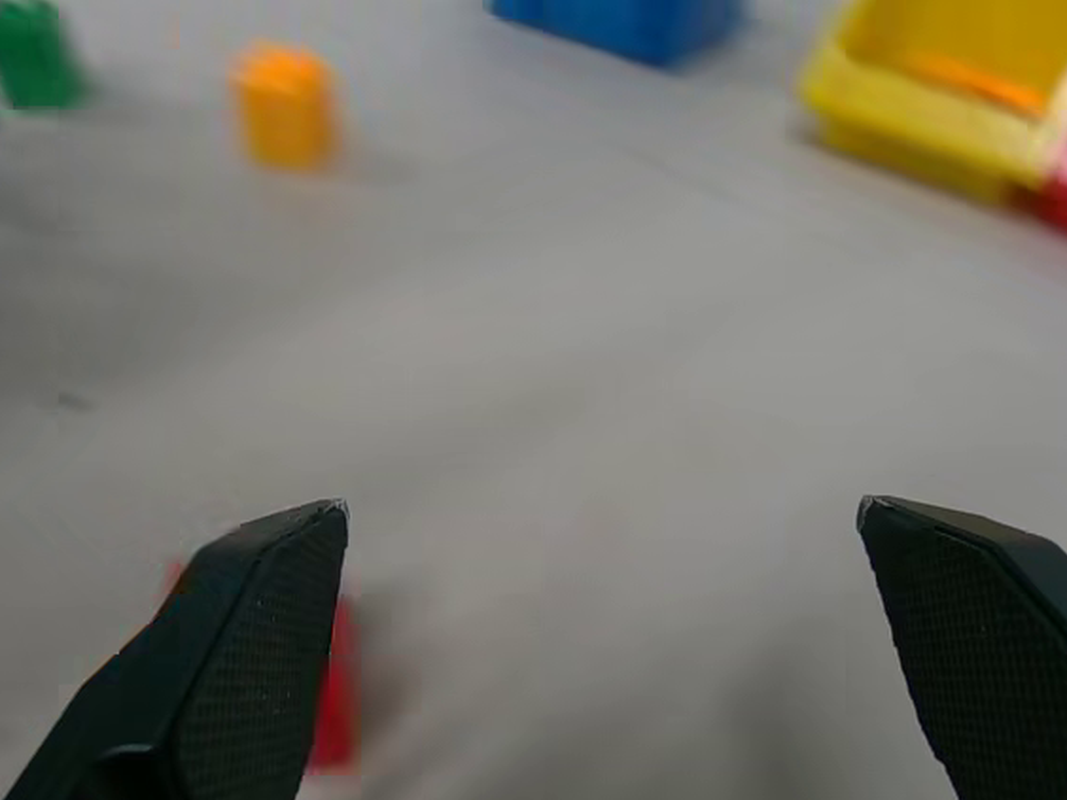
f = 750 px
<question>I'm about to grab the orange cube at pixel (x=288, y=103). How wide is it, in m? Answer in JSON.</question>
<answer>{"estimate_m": 0.043}</answer>
